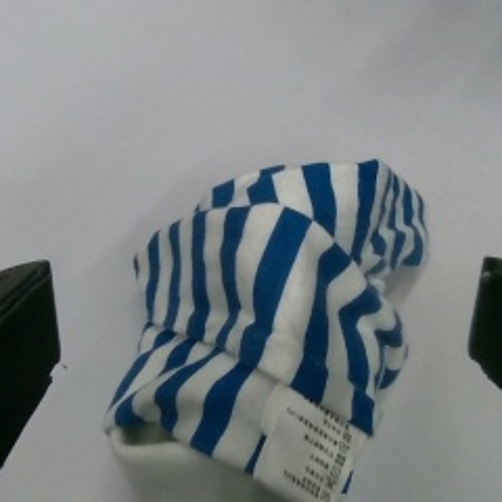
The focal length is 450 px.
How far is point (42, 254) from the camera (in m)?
0.223
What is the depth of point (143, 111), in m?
0.262
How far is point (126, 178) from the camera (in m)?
0.242
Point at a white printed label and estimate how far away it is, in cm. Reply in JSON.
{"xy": [312, 444], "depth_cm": 11.0}
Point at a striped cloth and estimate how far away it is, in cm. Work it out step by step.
Position in the image: (262, 272)
Edge pixels: (238, 467), (297, 167)
Span in the image = √((297 - 238)² + (467 - 167)²) = 306 px
Real span ≈ 9.1 cm
Depth = focal length · real span / span in the image = 450 · 9.1 / 306 = 13.4 cm
